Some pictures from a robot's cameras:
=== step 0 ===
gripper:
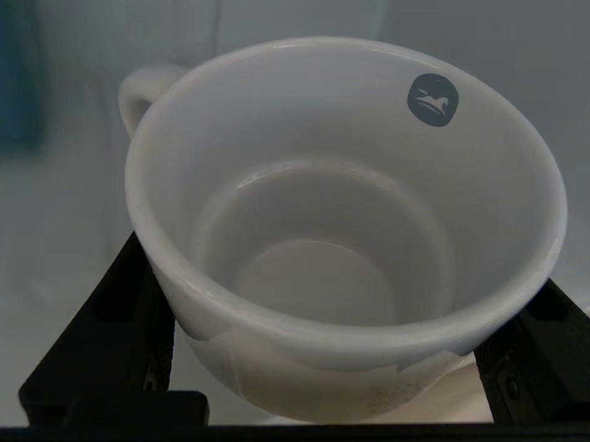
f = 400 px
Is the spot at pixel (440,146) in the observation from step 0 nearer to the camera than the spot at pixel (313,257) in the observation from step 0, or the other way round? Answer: The spot at pixel (440,146) in the observation from step 0, it seems.
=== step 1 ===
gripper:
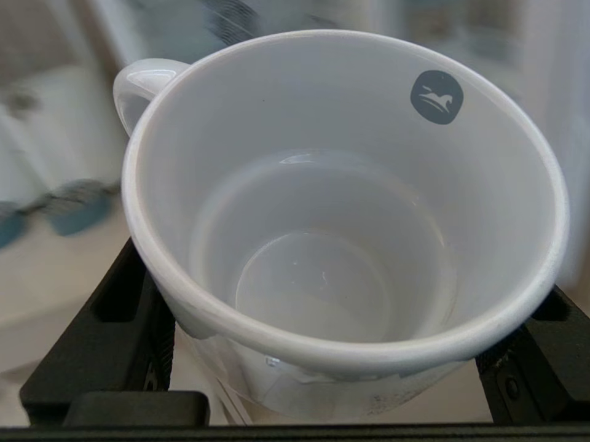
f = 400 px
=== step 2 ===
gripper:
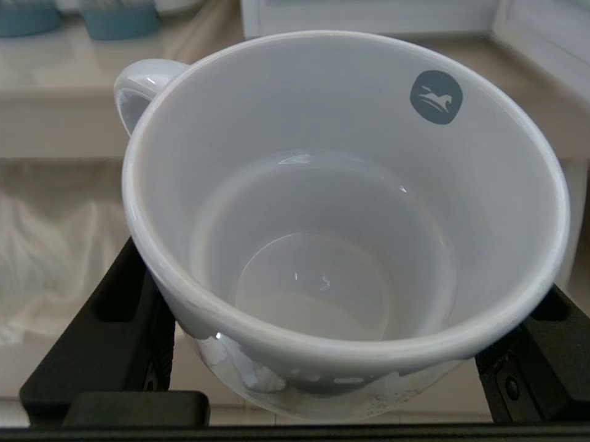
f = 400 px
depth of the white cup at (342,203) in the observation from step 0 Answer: Its depth is about 5.3 inches.
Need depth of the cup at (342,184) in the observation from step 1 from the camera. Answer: I'd estimate 5.8 inches.
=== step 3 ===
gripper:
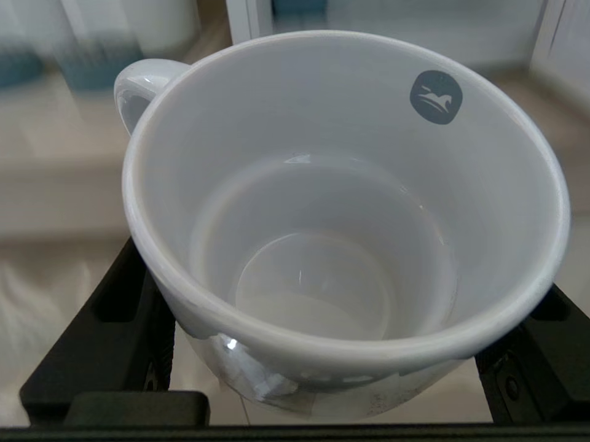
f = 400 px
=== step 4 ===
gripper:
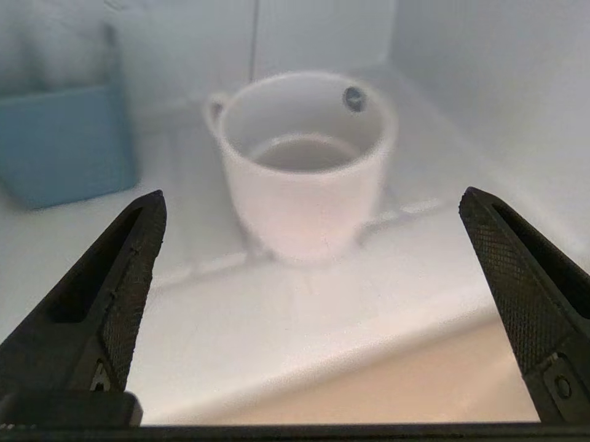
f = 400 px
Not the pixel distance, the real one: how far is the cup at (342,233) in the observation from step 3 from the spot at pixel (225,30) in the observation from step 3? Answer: They're about 25.1 inches apart.
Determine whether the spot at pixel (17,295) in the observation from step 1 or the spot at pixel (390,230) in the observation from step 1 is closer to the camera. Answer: The spot at pixel (390,230) in the observation from step 1, it seems.
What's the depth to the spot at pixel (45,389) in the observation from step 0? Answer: 2.5 inches or so.
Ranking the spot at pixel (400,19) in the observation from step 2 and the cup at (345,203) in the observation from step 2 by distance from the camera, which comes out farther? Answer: Looks like the spot at pixel (400,19) in the observation from step 2.
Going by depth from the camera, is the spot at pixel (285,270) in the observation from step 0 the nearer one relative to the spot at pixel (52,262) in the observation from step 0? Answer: Yes
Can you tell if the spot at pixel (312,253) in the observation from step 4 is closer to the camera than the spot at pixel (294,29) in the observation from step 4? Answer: Yes
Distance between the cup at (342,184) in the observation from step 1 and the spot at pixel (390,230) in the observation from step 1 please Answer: roughly 0.9 inches
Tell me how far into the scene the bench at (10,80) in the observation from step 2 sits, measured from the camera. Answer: Estimated at 19.8 inches.
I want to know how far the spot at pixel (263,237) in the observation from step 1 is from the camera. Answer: Looks like 5.9 inches.
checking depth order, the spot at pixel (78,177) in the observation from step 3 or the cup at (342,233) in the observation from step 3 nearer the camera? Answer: It's the cup at (342,233) in the observation from step 3.
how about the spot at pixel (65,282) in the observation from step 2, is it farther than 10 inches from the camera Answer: Yes
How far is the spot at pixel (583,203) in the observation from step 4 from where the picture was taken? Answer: The camera is 7.5 inches from the spot at pixel (583,203) in the observation from step 4.
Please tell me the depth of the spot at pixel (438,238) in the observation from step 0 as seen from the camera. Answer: Close to 4.6 inches.
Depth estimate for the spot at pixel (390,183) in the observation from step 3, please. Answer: About 5.7 inches from the camera.
